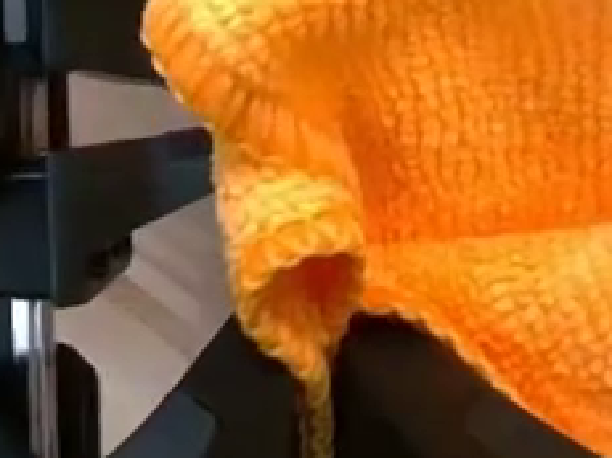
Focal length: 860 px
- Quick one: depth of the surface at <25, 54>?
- Roughly 0.144 m from the viewpoint.
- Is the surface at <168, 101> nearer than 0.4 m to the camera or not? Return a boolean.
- true
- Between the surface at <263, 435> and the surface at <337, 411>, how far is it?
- They're about 0.021 m apart.
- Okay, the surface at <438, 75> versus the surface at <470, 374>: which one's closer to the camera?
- The surface at <470, 374>, I think.
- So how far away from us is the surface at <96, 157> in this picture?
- It's about 0.150 m away.
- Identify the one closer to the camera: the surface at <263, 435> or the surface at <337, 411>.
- The surface at <263, 435> is closest.
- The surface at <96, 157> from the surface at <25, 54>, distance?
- They're about 0.022 m apart.
